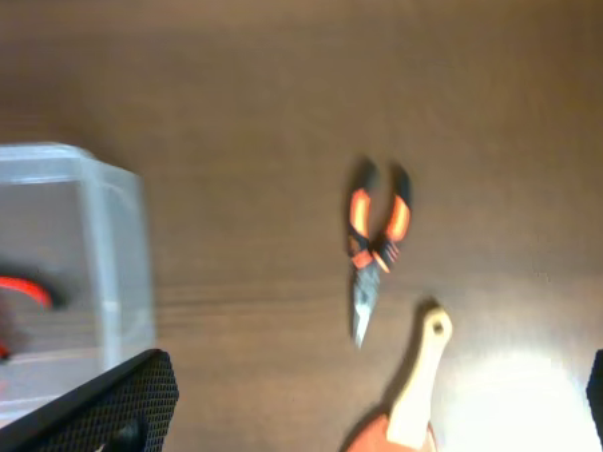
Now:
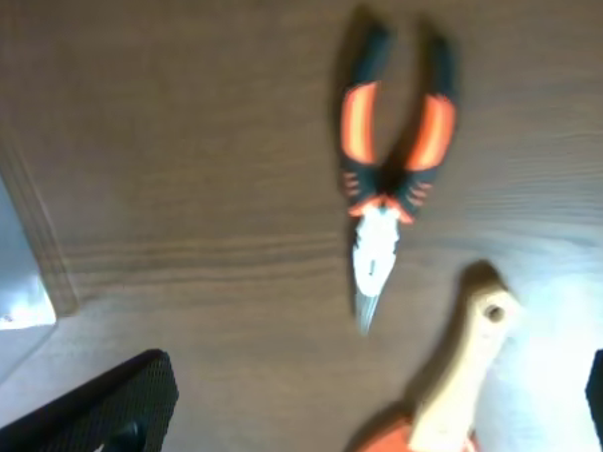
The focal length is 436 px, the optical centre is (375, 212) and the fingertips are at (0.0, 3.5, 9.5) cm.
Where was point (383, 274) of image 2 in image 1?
[371, 304]
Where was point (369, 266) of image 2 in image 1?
[363, 298]
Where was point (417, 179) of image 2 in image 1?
[392, 244]
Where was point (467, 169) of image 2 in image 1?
[419, 242]
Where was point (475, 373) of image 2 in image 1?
[428, 372]
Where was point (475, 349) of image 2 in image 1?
[426, 355]
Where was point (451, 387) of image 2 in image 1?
[412, 382]
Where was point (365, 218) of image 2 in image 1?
[362, 265]
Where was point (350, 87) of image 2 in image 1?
[356, 191]
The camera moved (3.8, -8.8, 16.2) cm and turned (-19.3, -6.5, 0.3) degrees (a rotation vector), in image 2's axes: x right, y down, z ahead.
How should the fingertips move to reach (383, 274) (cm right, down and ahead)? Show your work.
Match in image 1: (371, 304)
Lens distortion: small
With the camera's turn undone = (371, 304) rotated by (19.3, 6.5, -0.3) degrees = (421, 155)
Parallax in y = 155 - 274 = -119 px
Pixels from centre = 155 - 212 = -57 px
Depth = (focal length * move down - pixels from centre * move ahead) / parallax = (436 * (-8.8) - (-57) * 16.2) / (-119) = (-3836.8 - (-923.4)) / (-119) = -2913.4 / (-119) = 24.5 cm
Right of the camera = (x - centre x) * depth / focal length = (383 - 375) * 24.5 / 436 = 0.4 cm
Down from the camera = (y - centre y) * depth / focal length = (274 - 212) * 24.5 / 436 = 3.5 cm
Offset = (right, down, depth) - fingertips = (0.4, 3.5, 24.5) - (0.0, 3.5, 9.5) = (0.4, 0.0, 15.0) cm
Would the fingertips close on that exact spot? no
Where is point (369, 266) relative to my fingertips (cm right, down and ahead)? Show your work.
Match in image 1: (363, 298)
Lens distortion: small
With the camera's turn undone = (363, 298) rotated by (19.3, 6.5, -0.3) degrees = (413, 149)
Parallax in y = 149 - 266 = -117 px
Pixels from centre = 149 - 212 = -63 px
Depth = (focal length * move down - pixels from centre * move ahead) / parallax = (436 * (-8.8) - (-63) * 16.2) / (-117) = (-3836.8 - (-1020.6)) / (-117) = -2816.2 / (-117) = 24.1 cm
Right of the camera = (x - centre x) * depth / focal length = (369 - 375) * 24.1 / 436 = -0.3 cm
Down from the camera = (y - centre y) * depth / focal length = (266 - 212) * 24.1 / 436 = 3.0 cm
Offset = (right, down, depth) - fingertips = (-0.3, 3.0, 24.1) - (0.0, 3.5, 9.5) = (-0.3, -0.5, 14.6) cm
Would the fingertips close on that exact spot? no
